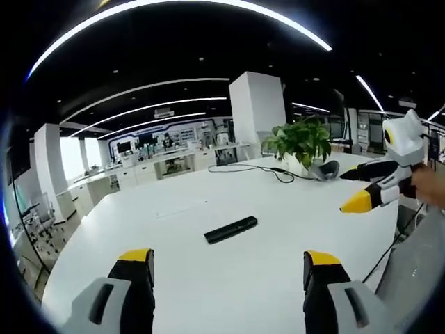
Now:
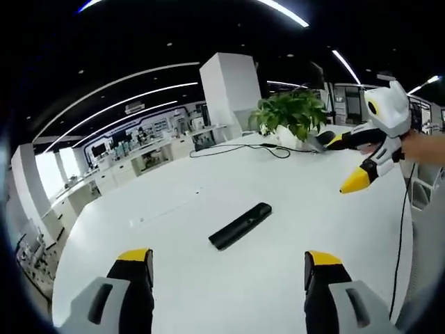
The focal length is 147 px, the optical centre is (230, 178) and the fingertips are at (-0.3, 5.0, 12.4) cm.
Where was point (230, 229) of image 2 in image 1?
[222, 230]
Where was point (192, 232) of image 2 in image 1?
[191, 232]
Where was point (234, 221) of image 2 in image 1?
[226, 226]
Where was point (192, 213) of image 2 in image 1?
[197, 216]
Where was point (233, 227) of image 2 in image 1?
[224, 230]
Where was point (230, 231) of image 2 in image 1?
[221, 232]
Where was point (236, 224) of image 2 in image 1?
[228, 228]
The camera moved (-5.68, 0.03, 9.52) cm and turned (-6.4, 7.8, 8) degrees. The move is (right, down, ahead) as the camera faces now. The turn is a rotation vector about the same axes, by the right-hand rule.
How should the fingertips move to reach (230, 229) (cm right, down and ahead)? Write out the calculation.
Same point in image 1: (222, 230)
Lens distortion: small
Corrected for the turn = (222, 230) rotated by (6.4, -7.8, -8) degrees = (208, 215)
Parallax in x = 208 - 230 = -22 px
Pixels from centre = 208 - 230 = -22 px
Depth = (focal length * move right - pixels from centre * move ahead) / parallax = (147 * (-5.68) - (-22) * 9.52) / (-22) = (-834.96 - (-209.44)) / (-22) = -625.52 / (-22) = 28.4 cm
Right of the camera: about -0.1 cm
Down from the camera: about 10.2 cm
Offset = (right, down, depth) - fingertips = (-0.1, 10.2, 28.4) - (-0.3, 5.0, 12.4) = (0.2, 5.2, 16.0) cm
Between the fingers? no
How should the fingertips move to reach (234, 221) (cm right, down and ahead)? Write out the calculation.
Same point in image 1: (226, 226)
Lens distortion: small
Corrected for the turn = (226, 226) rotated by (6.4, -7.8, -8) degrees = (212, 210)
Parallax in x = 212 - 234 = -22 px
Pixels from centre = 212 - 230 = -18 px
Depth = (focal length * move right - pixels from centre * move ahead) / parallax = (147 * (-5.68) - (-18) * 9.52) / (-22) = (-834.96 - (-171.36)) / (-22) = -663.6 / (-22) = 30.2 cm
Right of the camera: about 0.8 cm
Down from the camera: about 9.0 cm
Offset = (right, down, depth) - fingertips = (0.8, 9.0, 30.2) - (-0.3, 5.0, 12.4) = (1.1, 4.0, 17.8) cm
Between the fingers? no
